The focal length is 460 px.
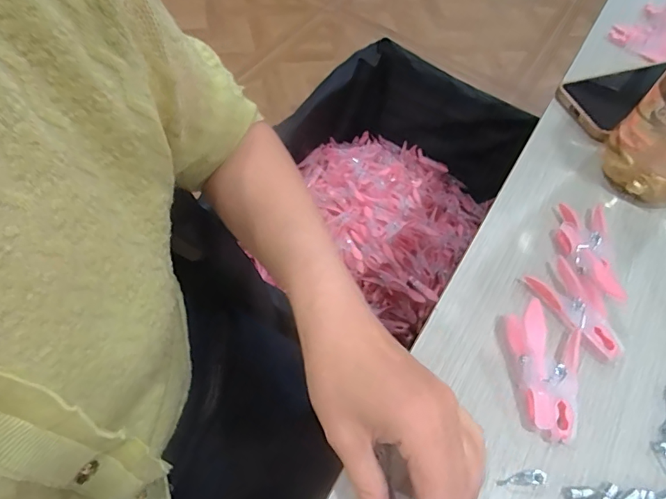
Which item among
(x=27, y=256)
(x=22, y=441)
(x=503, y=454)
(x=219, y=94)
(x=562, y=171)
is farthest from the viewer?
(x=562, y=171)

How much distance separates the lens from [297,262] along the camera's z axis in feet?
0.925

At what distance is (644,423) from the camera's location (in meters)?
0.301

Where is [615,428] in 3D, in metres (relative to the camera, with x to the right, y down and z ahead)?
(0.183, 0.117, 0.298)

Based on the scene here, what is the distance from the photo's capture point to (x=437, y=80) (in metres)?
1.021

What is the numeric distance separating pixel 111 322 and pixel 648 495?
1.061ft

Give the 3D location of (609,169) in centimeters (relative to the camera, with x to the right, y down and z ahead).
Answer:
(24.9, -7.2, 42.1)

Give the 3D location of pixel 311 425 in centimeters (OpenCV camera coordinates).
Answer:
(-2.3, 18.9, 48.3)

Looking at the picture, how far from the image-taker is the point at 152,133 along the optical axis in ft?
0.778

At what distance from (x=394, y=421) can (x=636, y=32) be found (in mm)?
559

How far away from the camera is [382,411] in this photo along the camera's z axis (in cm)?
22.0

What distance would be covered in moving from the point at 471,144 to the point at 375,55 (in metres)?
0.299

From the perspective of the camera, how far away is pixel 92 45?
0.203 meters

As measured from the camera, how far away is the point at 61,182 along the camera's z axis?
7.53 inches

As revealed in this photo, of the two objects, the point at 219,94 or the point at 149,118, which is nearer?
the point at 149,118

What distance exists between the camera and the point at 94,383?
0.231 metres

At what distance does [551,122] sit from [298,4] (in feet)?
5.291

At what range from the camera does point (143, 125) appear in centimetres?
23.0

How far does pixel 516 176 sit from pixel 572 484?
249mm

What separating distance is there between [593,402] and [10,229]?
344 millimetres

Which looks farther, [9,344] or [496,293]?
[496,293]

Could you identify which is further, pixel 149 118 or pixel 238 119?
pixel 238 119

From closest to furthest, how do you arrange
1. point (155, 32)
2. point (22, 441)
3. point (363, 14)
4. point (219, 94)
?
point (22, 441) < point (155, 32) < point (219, 94) < point (363, 14)
